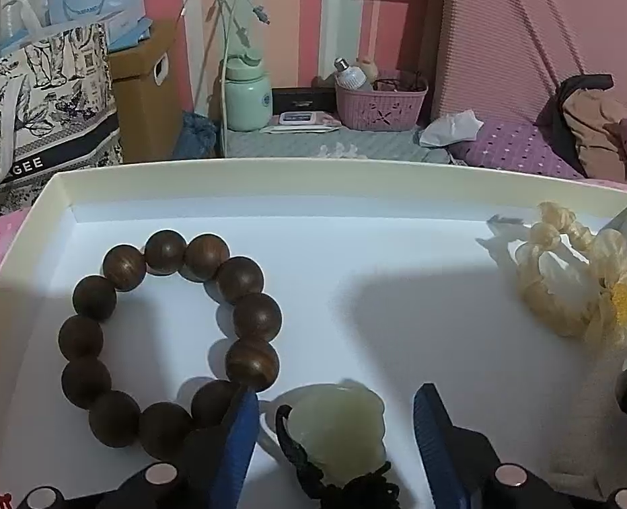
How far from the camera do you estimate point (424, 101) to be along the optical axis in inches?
34.02

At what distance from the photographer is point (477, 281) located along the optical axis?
0.18 m

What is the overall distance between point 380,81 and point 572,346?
2.754ft

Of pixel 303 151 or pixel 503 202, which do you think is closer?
pixel 503 202

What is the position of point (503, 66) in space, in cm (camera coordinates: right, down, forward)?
(39.9, -41.3, 76.4)

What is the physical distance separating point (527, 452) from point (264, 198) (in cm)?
15.8

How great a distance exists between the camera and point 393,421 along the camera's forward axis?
5.35 inches

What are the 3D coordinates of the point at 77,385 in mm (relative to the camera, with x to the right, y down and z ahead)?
(-83, 43, 123)

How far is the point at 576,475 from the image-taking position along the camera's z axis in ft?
0.37

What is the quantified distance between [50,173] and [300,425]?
519mm

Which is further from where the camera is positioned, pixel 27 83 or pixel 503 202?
pixel 27 83

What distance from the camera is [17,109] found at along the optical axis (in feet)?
1.32

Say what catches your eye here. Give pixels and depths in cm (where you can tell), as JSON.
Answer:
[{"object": "brown wooden bead bracelet", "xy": [165, 337]}, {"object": "white tray", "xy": [58, 215], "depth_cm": 18.0}, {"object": "cream flower scrunchie", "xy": [576, 282], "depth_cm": 16.0}, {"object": "black cord", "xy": [358, 507]}]

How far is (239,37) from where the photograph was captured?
78.9cm

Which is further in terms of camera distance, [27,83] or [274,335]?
[27,83]

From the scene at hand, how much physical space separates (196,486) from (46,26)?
0.91 meters

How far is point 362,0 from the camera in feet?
2.56

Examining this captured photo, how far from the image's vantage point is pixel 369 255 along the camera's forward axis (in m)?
0.19
